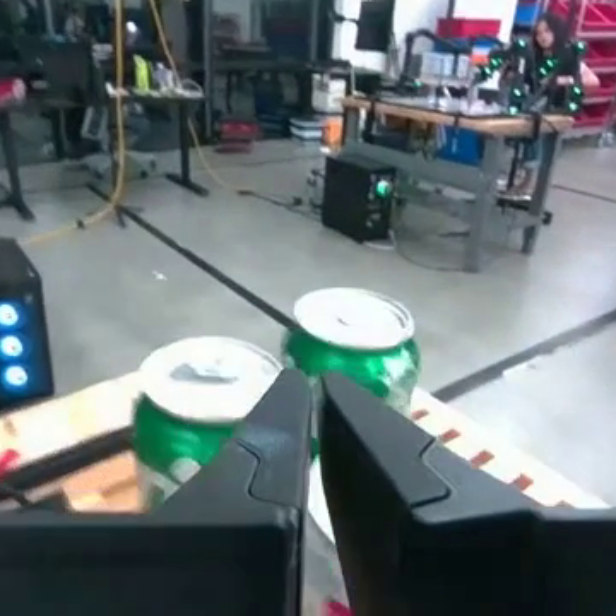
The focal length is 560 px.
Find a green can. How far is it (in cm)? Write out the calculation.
Position in the image: (207, 375)
Edges: (137, 461), (234, 339)
Apparent span = √((234 − 137)² + (461 − 339)²) = 156 px
True span ≈ 6.0 cm
Depth = focal length × true span ÷ apparent span = 560 × 6.0 ÷ 156 = 21.5 cm
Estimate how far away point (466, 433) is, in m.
0.378
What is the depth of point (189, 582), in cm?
3.5
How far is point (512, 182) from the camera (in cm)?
355.5
